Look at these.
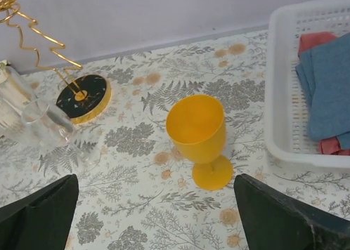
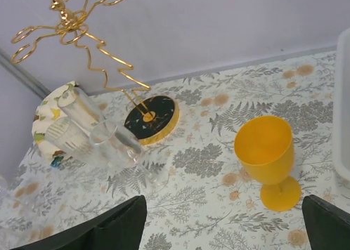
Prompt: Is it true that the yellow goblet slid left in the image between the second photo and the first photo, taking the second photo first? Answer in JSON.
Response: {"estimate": "yes"}

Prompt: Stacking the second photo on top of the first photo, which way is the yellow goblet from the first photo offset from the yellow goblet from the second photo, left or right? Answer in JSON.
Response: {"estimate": "left"}

